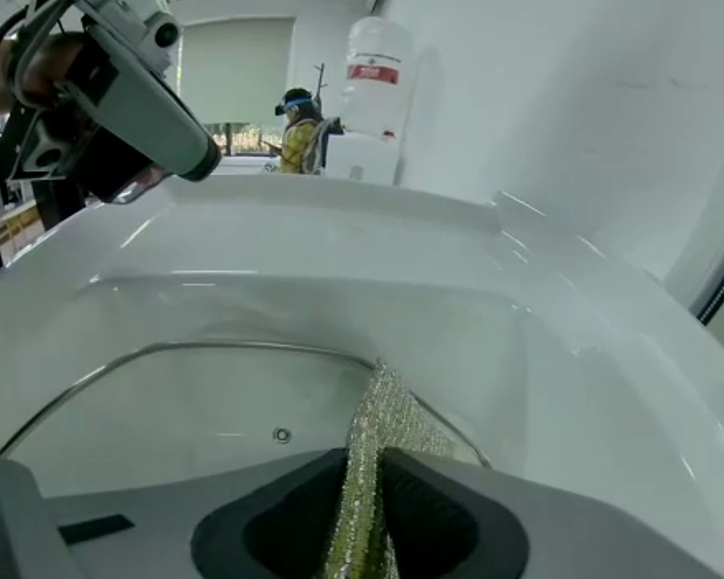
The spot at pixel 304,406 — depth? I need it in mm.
Roughly 136 mm
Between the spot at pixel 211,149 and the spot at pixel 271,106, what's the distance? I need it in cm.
Roughly 424.0 cm
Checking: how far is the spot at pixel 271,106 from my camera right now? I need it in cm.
Roughly 320.8 cm
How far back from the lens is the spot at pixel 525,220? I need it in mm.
Roughly 306 mm
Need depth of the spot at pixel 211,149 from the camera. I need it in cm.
Roughly 11.5 cm
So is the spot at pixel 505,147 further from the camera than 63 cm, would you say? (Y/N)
N
